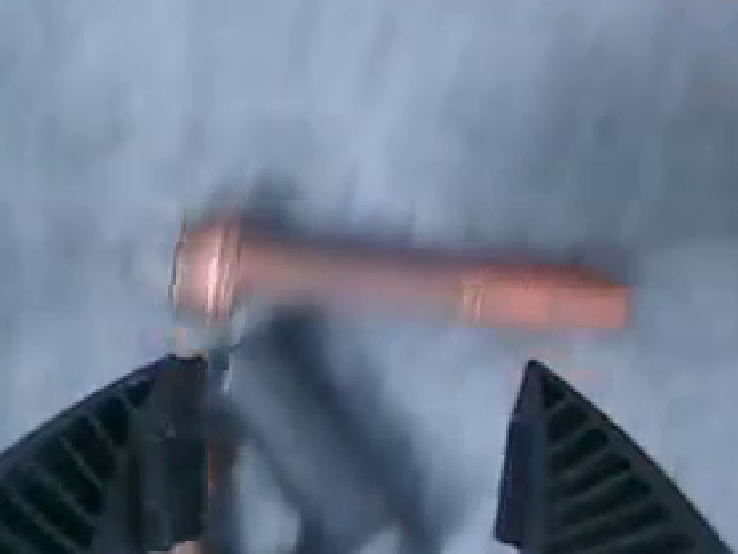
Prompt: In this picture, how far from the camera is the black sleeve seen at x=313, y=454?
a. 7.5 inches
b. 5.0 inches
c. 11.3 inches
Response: a

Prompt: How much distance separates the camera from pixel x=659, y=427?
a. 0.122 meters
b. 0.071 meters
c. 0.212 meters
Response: c

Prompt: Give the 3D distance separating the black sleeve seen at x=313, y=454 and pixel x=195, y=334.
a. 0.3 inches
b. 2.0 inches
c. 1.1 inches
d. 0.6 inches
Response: c

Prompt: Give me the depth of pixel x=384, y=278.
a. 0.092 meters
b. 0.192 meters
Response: b

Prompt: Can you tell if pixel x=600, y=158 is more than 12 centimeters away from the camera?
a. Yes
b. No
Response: a

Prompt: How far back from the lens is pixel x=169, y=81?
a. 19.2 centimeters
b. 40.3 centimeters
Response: a

